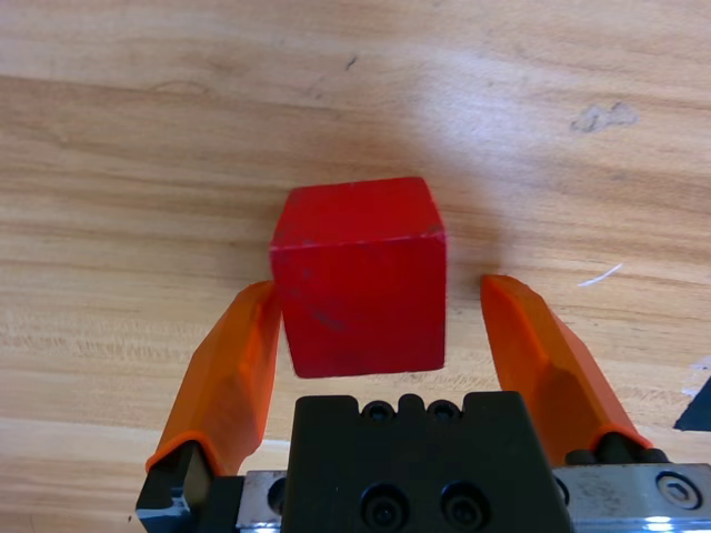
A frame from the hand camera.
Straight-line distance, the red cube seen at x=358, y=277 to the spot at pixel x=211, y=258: 66 millimetres.
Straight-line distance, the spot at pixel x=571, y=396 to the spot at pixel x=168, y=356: 139 millimetres.
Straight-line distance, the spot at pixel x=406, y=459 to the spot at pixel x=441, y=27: 101 millimetres.
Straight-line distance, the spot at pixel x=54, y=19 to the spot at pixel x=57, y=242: 67 millimetres.
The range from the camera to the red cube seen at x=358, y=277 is 100 millimetres.
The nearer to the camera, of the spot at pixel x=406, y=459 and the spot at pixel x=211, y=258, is the spot at pixel x=406, y=459.
